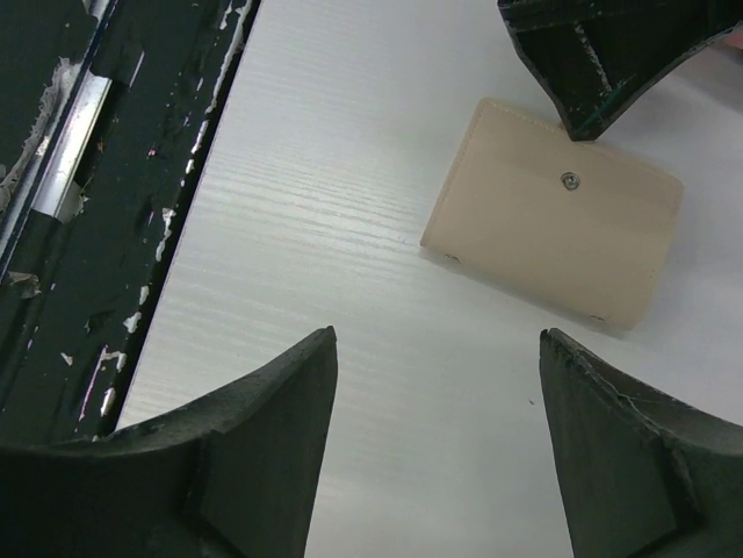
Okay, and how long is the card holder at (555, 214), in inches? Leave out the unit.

4

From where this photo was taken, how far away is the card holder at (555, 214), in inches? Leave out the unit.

9

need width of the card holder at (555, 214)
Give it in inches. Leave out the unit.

3

